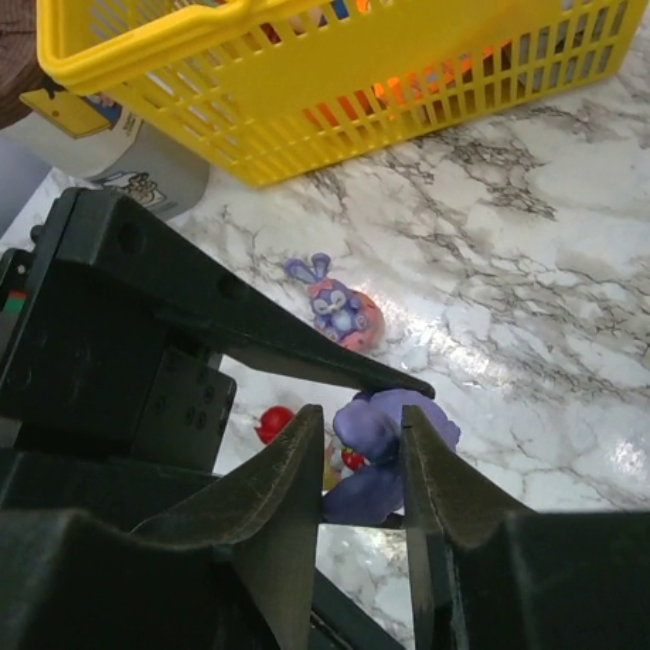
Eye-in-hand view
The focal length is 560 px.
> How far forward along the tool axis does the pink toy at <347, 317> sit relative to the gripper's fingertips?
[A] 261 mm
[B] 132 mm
A
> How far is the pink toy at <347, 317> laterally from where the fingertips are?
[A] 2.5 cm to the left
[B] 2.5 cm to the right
A
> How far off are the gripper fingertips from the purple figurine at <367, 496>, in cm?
3.1 cm
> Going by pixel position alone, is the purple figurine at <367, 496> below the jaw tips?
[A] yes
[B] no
A
